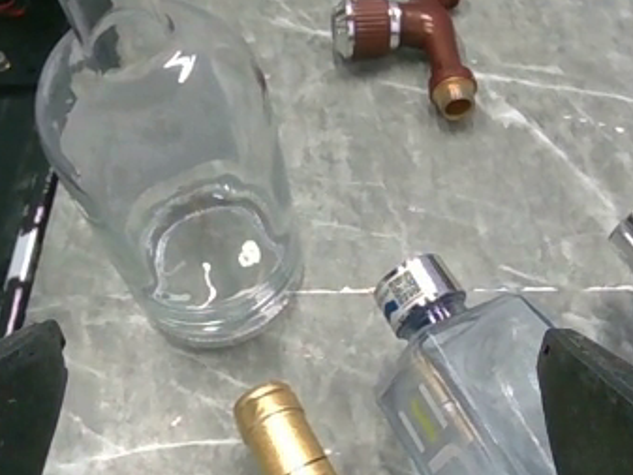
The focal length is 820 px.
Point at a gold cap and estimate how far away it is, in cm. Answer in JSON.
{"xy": [271, 423], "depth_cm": 33.9}
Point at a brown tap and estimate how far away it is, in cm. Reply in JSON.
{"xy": [376, 23], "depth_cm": 47.4}
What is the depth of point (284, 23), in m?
0.525
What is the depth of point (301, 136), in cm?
47.6
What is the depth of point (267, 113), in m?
0.332
